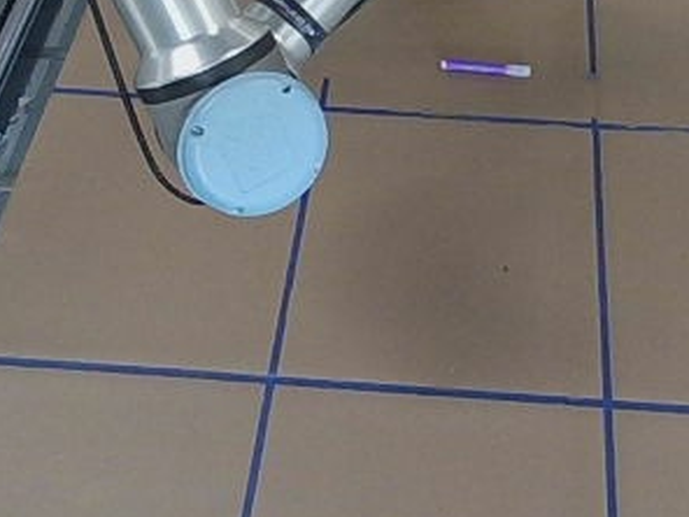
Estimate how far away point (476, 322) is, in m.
1.063
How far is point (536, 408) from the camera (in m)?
1.003
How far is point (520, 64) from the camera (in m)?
1.299
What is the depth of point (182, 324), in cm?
106.3
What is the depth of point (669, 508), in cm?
94.2
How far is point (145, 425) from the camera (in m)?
0.993
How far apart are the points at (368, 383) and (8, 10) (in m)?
1.808
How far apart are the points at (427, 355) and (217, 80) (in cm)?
52.5
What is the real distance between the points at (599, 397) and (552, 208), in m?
0.260
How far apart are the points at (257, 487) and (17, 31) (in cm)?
176.8
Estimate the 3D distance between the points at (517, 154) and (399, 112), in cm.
18.3
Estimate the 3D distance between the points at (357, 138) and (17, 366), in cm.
51.5
